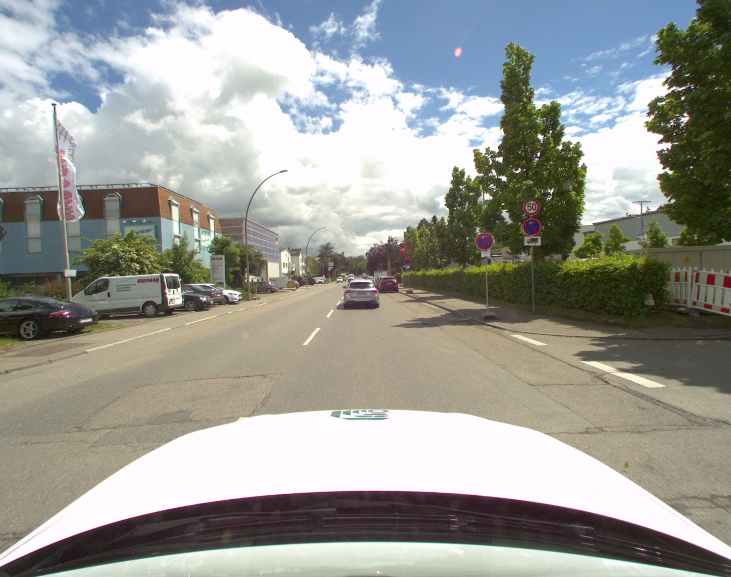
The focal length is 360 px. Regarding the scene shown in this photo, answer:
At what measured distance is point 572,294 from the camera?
1146cm

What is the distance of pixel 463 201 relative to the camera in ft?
76.9

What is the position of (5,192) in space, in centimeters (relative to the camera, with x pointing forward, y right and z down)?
(3460, -3634, -957)

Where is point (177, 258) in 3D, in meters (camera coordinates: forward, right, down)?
(26.52, -14.21, -2.29)

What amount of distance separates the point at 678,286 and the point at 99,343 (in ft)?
51.3

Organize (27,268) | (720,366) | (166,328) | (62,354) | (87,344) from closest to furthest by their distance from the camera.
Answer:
1. (720,366)
2. (62,354)
3. (87,344)
4. (166,328)
5. (27,268)

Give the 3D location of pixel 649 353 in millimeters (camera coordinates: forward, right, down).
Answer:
(6717, 5166, 1150)

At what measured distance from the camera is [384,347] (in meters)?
7.83

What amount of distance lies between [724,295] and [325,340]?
39.5ft

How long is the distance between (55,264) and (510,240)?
39.7 m

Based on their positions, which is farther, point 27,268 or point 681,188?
point 27,268

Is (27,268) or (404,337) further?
(27,268)

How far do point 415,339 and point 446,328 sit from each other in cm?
205

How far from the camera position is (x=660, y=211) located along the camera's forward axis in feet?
31.2

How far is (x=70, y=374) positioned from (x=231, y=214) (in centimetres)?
5592

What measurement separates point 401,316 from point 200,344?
7.60 m

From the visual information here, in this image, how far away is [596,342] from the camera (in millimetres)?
7959

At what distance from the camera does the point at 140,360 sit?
7.36m

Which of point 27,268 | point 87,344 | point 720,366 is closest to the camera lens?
point 720,366

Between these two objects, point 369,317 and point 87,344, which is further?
point 369,317

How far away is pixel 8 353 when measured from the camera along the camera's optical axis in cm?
858

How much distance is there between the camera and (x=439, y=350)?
293 inches

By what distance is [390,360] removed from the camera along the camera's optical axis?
6.65m
